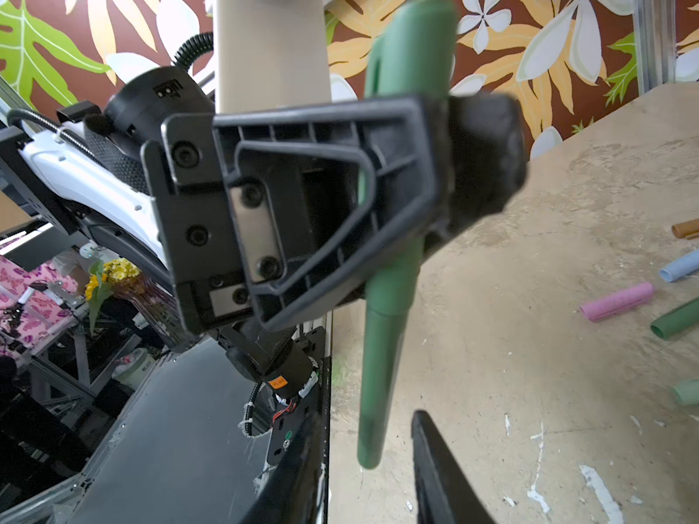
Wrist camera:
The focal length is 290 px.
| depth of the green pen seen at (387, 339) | 0.077 meters |
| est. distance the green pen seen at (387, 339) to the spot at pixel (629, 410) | 0.258 meters |
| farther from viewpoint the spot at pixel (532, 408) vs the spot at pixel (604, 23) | the spot at pixel (604, 23) |
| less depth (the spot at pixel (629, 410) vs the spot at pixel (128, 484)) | the spot at pixel (629, 410) |
